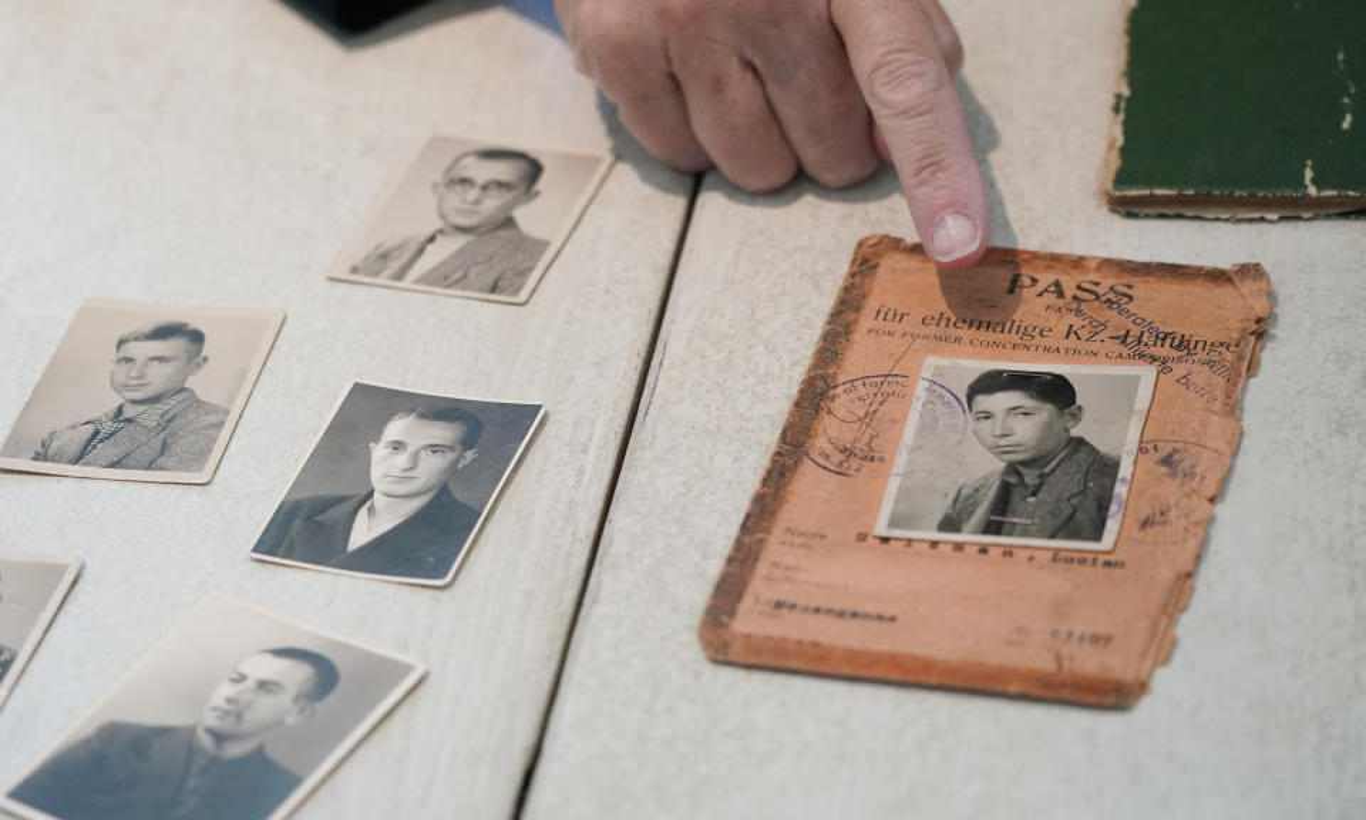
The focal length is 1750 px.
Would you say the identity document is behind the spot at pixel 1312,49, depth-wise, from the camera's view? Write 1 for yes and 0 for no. 0
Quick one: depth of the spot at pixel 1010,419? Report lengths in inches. 15.5
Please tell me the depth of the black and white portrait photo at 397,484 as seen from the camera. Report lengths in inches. 15.7
